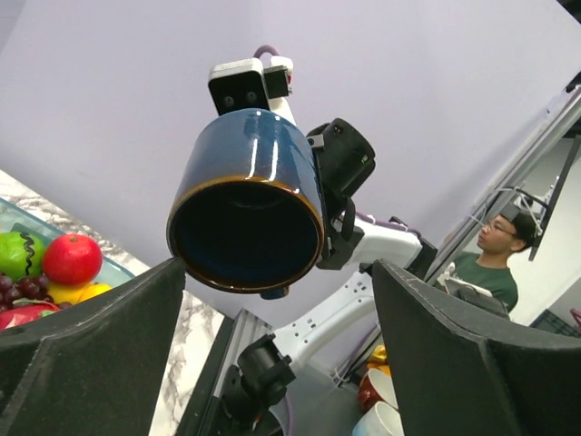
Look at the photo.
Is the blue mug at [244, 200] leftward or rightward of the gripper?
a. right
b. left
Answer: b
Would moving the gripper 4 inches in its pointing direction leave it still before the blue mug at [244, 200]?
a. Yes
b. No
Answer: b
